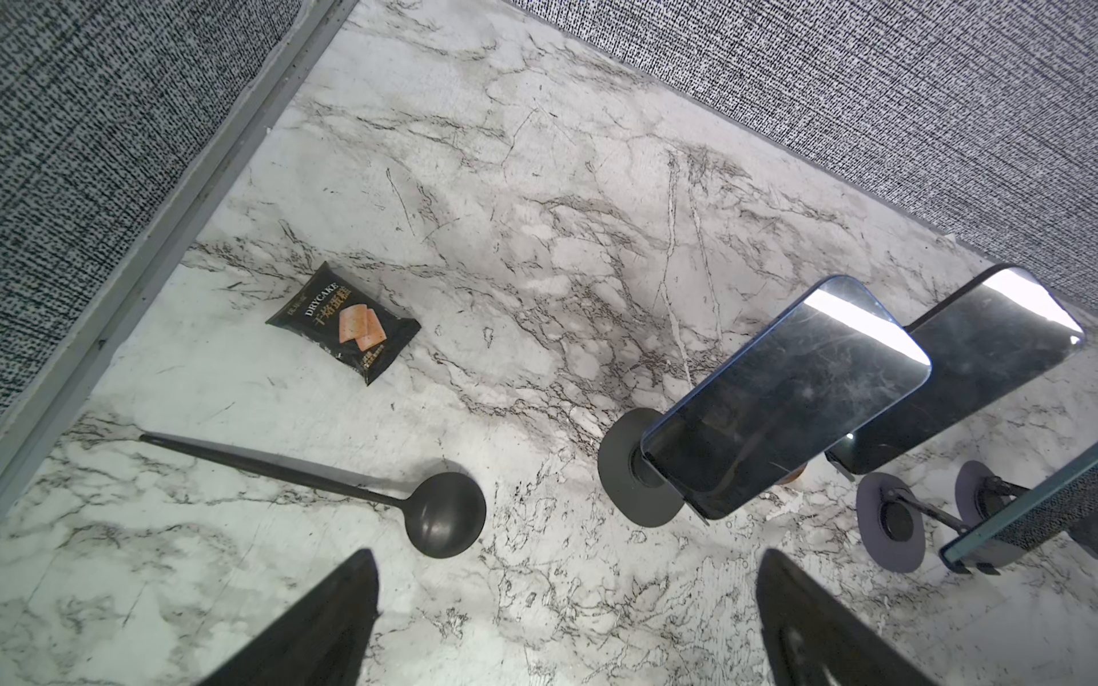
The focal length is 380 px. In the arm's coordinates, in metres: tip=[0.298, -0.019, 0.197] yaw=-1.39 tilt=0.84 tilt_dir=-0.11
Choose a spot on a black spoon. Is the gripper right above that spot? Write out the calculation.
Black spoon: pixel (446, 513)
Where the gripper would land: (481, 518)
Gap right in the picture ~ -0.024 m
Gap up in the picture ~ 0.003 m
Picture right, in the arm's axes = (cos(yaw), sin(yaw)) = (cos(-1.39), sin(-1.39)) = (0.180, -0.984)
Picture up, in the arm's axes = (-sin(yaw), cos(yaw)) = (0.984, 0.180)
Move = gap right * picture right + gap up * picture up = -0.024 * (0.180, -0.984) + 0.003 * (0.984, 0.180) = (-0.001, 0.024) m
Goal = tip + move = (0.298, -0.019) + (-0.001, 0.024) = (0.297, 0.005) m
Distance to move = sqrt((-0.001)**2 + 0.024**2) = 0.024 m
Lined up (within 0.02 m)? 0.024 >= 0.02, so no
